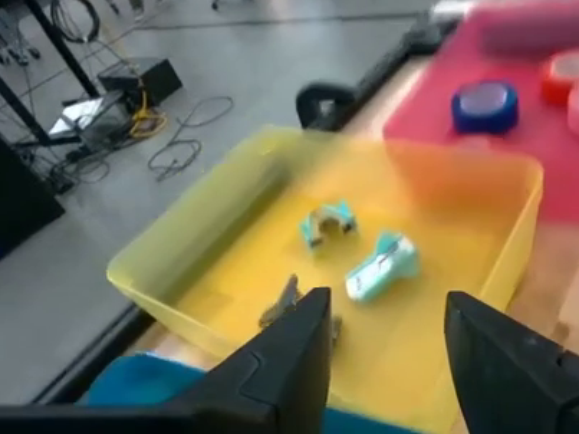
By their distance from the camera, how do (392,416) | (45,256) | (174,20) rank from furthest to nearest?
(174,20) > (45,256) > (392,416)

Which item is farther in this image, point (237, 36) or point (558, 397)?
point (237, 36)

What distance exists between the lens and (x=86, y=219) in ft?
8.71

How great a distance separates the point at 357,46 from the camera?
10.271 feet

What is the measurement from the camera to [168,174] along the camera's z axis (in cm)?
271.8

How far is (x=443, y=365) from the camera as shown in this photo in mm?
252

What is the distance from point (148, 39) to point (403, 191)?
190.66 inches

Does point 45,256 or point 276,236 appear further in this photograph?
point 45,256

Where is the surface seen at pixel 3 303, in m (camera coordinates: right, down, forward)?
(-1.306, 0.403, 2.293)

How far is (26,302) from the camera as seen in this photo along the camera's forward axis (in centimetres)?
222.7

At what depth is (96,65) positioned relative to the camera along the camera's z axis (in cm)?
412.6

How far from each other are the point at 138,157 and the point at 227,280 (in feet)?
9.30

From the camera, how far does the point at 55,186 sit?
3.11 metres

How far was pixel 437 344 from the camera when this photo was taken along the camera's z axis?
0.866 ft

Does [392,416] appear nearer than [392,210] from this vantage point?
Yes

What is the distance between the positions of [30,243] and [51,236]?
4.73 inches

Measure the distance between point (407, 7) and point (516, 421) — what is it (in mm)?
3724

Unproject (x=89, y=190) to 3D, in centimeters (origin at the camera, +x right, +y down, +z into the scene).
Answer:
(-116.9, -15.5, 291.6)

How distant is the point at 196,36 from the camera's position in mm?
4480

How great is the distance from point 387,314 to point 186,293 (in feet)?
0.55

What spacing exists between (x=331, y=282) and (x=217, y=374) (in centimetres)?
26.7

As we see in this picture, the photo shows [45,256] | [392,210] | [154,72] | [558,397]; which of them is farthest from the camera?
[154,72]

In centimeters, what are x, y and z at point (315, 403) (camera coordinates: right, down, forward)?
(0.5, 3.4, 8.4)
